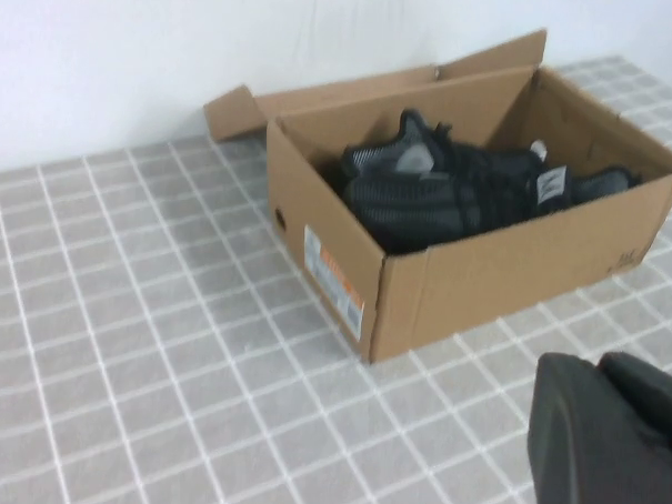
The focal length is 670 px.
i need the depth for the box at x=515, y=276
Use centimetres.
Roughly 57.9 centimetres.
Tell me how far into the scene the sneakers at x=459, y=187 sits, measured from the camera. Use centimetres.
That's 58.1 centimetres.
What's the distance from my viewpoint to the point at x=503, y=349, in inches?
23.2 inches or so.
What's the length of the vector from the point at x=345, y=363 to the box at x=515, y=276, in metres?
They're about 0.164 metres apart.
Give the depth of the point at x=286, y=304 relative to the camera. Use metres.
Roughly 0.617 metres from the viewpoint.
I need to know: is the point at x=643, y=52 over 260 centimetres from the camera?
Nope
